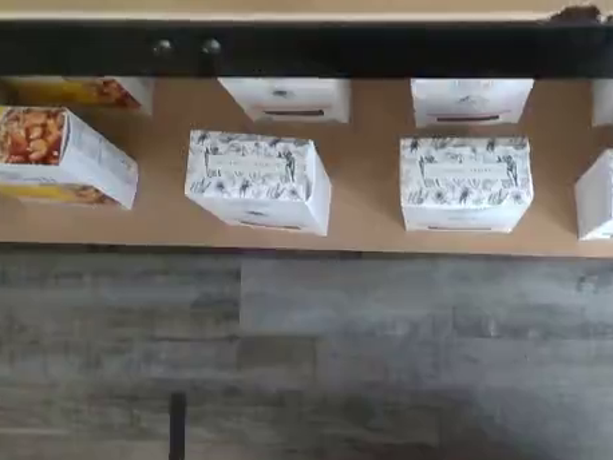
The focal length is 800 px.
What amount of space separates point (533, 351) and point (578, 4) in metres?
0.730

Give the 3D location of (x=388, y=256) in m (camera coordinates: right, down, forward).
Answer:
(0.103, 0.033, 1.002)

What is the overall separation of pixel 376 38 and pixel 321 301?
71.4cm

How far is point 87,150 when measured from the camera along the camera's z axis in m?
0.843

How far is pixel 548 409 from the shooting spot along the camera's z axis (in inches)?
37.06

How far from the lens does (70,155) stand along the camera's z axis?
2.641 feet

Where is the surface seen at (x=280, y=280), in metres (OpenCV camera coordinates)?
(-0.033, 0.063, 1.016)

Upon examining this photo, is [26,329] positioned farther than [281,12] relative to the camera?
Yes

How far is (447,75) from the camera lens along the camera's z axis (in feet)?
1.126

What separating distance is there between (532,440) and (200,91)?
1.898 ft

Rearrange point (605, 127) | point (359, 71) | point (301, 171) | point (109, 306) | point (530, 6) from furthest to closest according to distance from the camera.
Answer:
point (109, 306) → point (605, 127) → point (301, 171) → point (359, 71) → point (530, 6)

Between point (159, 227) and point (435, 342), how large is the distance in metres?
0.360

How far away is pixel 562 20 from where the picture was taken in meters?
0.285

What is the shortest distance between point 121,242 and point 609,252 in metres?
0.570

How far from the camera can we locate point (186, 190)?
78.4 centimetres

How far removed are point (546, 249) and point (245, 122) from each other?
0.392 m

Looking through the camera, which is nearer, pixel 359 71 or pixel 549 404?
pixel 359 71

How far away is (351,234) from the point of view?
94.5 cm

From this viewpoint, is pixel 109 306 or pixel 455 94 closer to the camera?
pixel 455 94

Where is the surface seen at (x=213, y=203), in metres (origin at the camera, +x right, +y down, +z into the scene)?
(-0.093, -0.026, 0.815)

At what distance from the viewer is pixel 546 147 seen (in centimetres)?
92.5

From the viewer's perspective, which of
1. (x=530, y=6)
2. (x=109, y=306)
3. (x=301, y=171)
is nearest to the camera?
(x=530, y=6)

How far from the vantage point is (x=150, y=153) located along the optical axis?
3.265 feet
